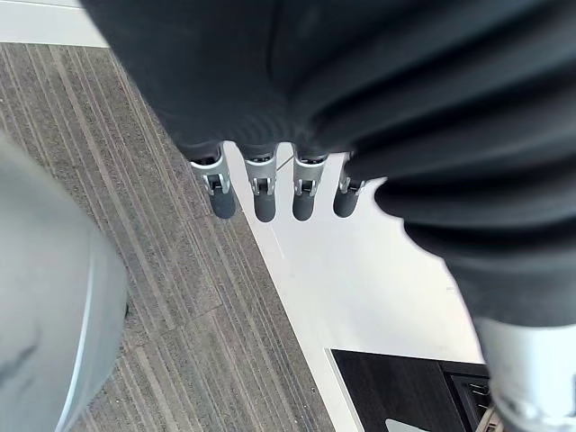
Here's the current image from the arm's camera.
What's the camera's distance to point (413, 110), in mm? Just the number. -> 60
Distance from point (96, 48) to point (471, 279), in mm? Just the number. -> 798
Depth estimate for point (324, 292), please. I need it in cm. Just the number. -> 56.0
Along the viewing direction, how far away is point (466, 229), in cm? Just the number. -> 7.1
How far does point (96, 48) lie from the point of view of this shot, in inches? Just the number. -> 23.1
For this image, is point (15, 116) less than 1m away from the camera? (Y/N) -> Y
